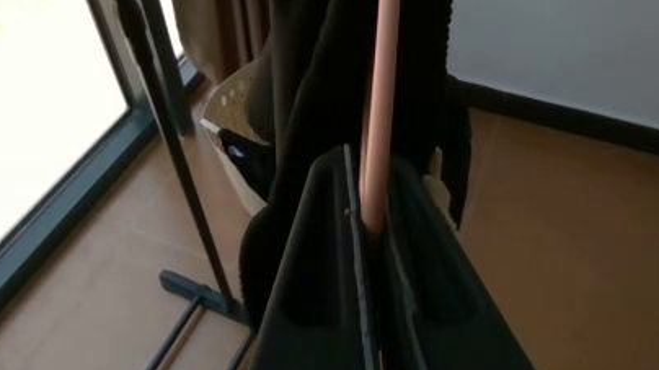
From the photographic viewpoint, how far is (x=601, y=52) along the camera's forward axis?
131.5 centimetres

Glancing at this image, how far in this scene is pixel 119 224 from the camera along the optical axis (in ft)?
4.65

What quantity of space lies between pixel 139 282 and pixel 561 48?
3.972 feet

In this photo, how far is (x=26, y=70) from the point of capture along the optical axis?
1.35 meters

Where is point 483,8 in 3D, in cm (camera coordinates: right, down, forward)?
(39.4, -45.1, 136.1)

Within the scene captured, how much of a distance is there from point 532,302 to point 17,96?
1.37 m

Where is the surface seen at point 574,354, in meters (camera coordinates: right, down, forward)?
(0.538, 0.373, 1.160)

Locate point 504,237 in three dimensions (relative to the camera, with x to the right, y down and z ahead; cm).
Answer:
(44.4, 13.2, 134.7)

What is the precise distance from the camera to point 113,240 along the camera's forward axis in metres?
1.38

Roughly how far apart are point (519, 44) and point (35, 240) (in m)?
1.35

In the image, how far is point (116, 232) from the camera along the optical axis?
1396 millimetres

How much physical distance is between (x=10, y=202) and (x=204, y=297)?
61.8 cm

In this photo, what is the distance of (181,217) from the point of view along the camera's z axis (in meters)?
1.42

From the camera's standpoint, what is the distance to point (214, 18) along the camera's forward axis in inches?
56.23

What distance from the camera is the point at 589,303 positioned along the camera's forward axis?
4.039ft

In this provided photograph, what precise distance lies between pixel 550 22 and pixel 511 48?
124 millimetres

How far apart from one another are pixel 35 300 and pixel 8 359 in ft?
0.48

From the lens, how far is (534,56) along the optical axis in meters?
1.40
